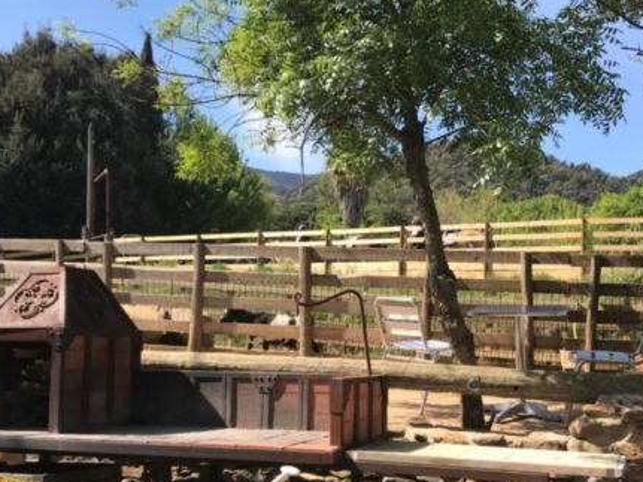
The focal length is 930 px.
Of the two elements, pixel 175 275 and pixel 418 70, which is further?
pixel 175 275

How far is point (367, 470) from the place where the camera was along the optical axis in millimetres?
4139

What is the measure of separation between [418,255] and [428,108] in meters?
4.24

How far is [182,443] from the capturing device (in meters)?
4.27

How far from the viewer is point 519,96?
6472 millimetres

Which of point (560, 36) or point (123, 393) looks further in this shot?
point (560, 36)

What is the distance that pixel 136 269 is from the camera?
11928 millimetres

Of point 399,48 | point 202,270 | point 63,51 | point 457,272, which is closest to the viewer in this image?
point 399,48

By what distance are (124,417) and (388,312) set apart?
127 inches

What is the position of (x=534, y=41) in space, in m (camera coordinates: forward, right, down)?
(6.55, 1.50, -1.40)

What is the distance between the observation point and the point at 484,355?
1012 centimetres

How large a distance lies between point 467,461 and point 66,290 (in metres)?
2.17

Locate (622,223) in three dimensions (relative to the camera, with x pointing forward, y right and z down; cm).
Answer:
(1871, 614, -37)

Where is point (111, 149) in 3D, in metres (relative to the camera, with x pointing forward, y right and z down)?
(28.41, -6.29, -2.71)

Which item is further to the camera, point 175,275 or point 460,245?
point 460,245

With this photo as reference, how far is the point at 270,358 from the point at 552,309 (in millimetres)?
2676

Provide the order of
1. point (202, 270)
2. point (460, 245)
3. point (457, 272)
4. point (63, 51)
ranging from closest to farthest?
point (202, 270)
point (457, 272)
point (460, 245)
point (63, 51)

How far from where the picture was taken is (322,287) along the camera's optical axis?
37.3 feet

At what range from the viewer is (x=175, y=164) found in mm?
29730

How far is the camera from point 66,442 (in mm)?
4422

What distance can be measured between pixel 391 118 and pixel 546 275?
9820 mm

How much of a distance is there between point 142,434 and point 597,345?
5.73 meters

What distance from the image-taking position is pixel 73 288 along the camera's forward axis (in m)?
4.78
